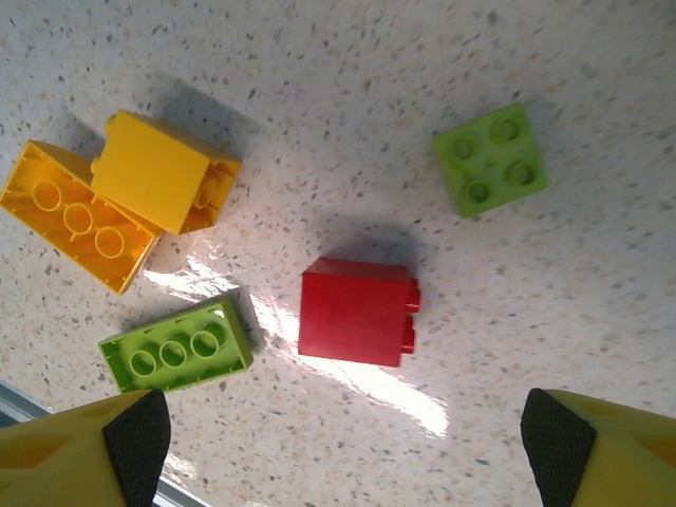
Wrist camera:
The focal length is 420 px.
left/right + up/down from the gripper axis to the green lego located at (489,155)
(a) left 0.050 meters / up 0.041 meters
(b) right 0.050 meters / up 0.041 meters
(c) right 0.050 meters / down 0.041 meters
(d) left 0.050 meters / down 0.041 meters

b

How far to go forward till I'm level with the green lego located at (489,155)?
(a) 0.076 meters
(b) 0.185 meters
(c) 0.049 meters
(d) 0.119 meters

a

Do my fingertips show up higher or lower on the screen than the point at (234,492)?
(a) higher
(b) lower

a

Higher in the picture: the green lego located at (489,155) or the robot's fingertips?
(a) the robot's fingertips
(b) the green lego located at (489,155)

b

